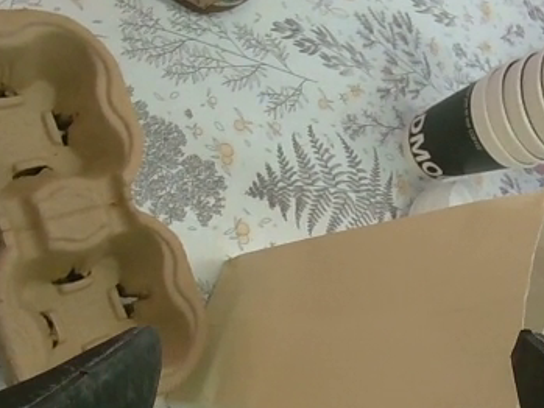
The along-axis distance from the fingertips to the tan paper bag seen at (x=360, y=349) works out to 69 millimeters.
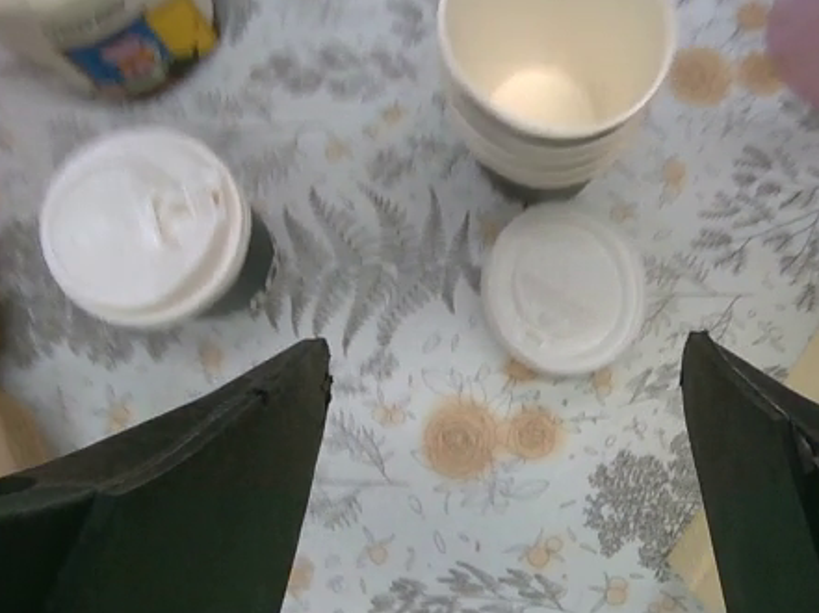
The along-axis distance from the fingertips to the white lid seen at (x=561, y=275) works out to 179 millimeters.
